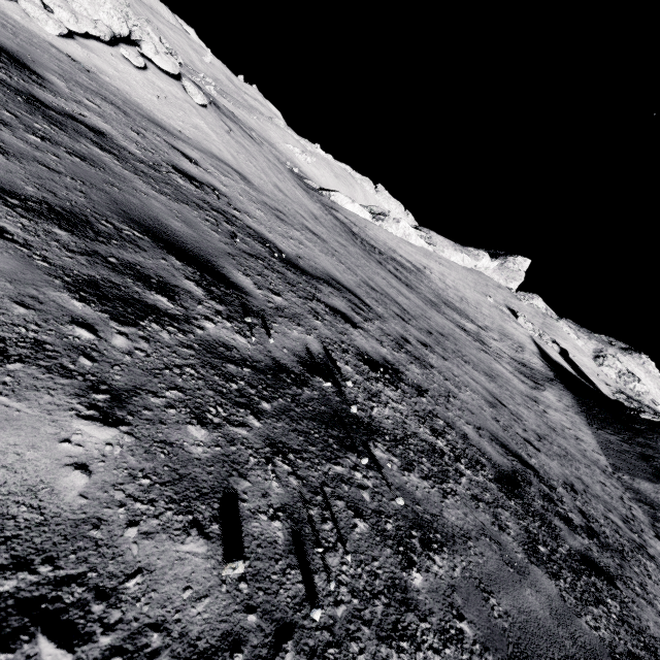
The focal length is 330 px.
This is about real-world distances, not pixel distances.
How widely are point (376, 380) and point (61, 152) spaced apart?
3.61 m

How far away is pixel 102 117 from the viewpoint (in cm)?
453

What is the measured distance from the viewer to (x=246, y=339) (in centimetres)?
240

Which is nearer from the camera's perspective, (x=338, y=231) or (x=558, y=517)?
(x=558, y=517)

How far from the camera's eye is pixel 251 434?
63.4 inches

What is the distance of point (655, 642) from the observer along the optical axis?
117 inches

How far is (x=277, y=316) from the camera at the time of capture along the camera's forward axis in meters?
3.12

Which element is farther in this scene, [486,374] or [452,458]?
[486,374]

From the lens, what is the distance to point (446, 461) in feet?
10.5

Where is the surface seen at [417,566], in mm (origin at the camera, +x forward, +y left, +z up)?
(1630, -430, -1169)

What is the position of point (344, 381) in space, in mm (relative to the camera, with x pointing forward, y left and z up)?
(2783, -126, -431)

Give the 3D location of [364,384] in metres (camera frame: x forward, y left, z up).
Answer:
(3.30, -0.35, -0.54)

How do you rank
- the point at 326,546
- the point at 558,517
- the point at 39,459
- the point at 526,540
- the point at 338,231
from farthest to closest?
the point at 338,231 → the point at 558,517 → the point at 526,540 → the point at 326,546 → the point at 39,459

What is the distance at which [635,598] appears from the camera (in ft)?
12.1

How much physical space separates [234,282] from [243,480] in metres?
2.06

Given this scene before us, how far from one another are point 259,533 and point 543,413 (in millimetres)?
15728

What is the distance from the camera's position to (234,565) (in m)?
0.99

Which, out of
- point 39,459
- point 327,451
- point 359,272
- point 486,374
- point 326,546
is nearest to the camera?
point 39,459

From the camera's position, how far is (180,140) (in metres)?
6.42

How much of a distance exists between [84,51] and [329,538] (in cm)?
995

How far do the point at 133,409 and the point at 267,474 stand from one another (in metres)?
0.62

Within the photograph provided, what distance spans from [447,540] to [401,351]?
373 cm

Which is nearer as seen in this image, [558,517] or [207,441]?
[207,441]
